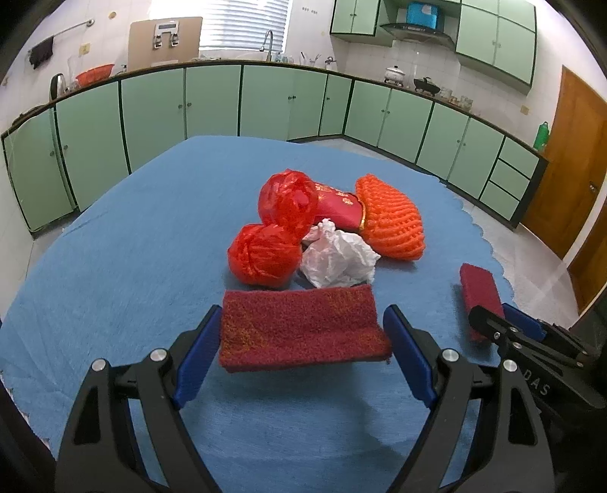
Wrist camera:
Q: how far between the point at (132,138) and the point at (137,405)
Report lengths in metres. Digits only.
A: 1.574
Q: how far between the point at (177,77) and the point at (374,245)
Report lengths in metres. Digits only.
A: 1.596
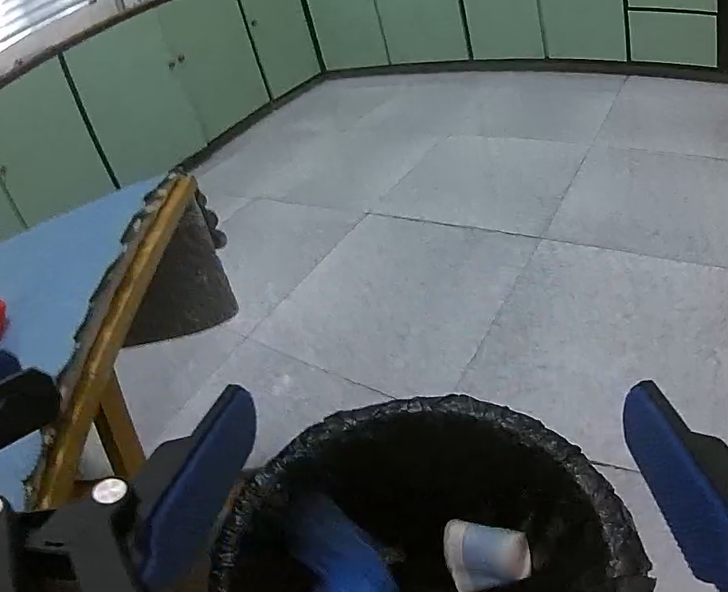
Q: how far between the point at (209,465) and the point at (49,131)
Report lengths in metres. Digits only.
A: 1.971
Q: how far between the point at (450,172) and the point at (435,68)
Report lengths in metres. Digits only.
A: 1.094
